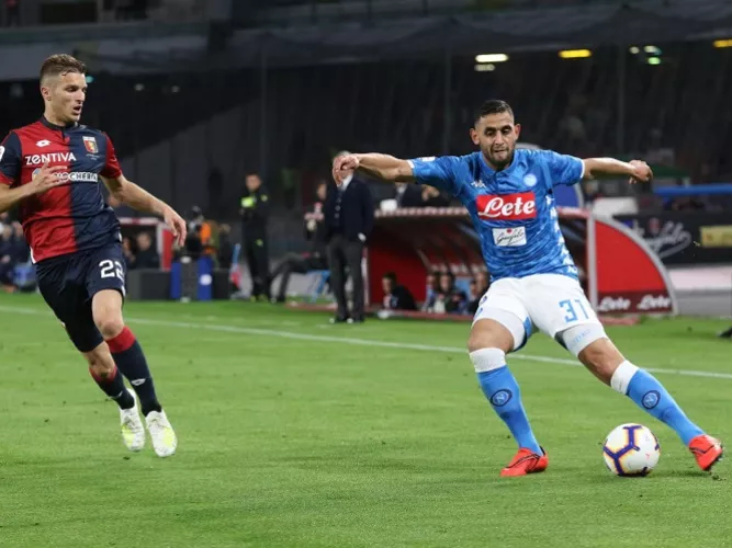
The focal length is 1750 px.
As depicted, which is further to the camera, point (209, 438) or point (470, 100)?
point (470, 100)

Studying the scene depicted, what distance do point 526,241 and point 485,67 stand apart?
31.2 meters

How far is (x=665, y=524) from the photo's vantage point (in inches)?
285

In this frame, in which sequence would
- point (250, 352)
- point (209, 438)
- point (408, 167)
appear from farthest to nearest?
point (250, 352)
point (209, 438)
point (408, 167)

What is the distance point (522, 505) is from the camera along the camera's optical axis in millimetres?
7842

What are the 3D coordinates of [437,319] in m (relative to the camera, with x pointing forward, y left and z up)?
(24.28, -0.99, -0.63)

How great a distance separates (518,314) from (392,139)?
3401 cm

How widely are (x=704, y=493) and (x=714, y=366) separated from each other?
8.41 meters

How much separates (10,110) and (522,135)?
18.3m

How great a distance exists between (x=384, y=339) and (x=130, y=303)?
10.3 m

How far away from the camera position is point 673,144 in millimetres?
39712

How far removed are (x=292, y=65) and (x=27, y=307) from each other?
1367 centimetres

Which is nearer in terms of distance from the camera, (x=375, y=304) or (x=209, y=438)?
(x=209, y=438)

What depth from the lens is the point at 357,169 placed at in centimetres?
912

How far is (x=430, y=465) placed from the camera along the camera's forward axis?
9548mm

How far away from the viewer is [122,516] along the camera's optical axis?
25.5 ft

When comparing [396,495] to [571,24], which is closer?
[396,495]

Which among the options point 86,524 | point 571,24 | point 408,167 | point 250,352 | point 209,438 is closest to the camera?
point 86,524

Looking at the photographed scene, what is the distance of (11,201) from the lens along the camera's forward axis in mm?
9665

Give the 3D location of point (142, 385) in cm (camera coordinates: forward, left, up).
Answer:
(996, 128, -63)

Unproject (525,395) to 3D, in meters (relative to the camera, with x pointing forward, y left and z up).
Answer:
(13.81, -1.26, -0.96)

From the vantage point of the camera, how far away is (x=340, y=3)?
46.1 metres

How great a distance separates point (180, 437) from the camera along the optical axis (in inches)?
436
